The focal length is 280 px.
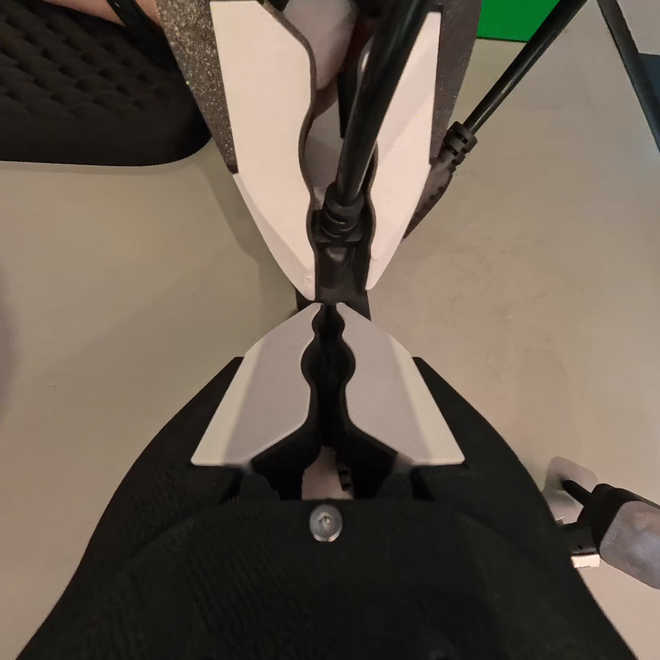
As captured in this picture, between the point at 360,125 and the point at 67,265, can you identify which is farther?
the point at 67,265

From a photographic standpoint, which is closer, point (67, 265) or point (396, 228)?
point (396, 228)

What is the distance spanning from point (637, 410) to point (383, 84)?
0.25 meters

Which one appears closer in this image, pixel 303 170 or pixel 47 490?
pixel 303 170

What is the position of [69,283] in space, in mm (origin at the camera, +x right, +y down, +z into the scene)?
(-147, -26, 156)

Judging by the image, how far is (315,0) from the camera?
0.297 feet

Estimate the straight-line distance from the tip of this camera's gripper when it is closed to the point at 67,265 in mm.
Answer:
152

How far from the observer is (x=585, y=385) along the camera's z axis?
18.5cm

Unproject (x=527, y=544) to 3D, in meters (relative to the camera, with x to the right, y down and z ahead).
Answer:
(0.036, 0.039, 0.051)

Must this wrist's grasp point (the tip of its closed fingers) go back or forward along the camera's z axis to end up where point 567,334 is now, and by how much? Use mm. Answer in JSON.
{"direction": "forward", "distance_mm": 46}

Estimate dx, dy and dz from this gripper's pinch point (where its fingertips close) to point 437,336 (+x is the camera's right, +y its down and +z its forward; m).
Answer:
(0.070, 0.011, 0.033)

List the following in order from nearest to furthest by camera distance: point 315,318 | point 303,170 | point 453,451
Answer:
point 453,451, point 303,170, point 315,318

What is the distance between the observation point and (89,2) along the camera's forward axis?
16.4cm

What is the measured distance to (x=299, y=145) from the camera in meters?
0.09

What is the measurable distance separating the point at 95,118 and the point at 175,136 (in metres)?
0.04

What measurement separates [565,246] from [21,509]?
363 millimetres

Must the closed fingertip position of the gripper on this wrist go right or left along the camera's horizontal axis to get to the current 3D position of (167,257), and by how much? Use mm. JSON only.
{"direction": "left", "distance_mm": 97}

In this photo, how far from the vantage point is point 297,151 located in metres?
0.09

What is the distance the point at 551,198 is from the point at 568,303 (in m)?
0.09

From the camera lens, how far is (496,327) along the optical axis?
18.6 centimetres

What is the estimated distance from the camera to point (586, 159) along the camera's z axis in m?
0.23

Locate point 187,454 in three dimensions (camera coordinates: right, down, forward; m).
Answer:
(-0.034, 0.030, 0.066)

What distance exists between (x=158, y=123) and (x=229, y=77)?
0.13m

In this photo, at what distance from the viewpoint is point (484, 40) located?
24.8 centimetres

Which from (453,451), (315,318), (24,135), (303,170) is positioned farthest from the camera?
(24,135)

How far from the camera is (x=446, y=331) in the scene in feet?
0.59

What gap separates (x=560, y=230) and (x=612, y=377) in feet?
0.37
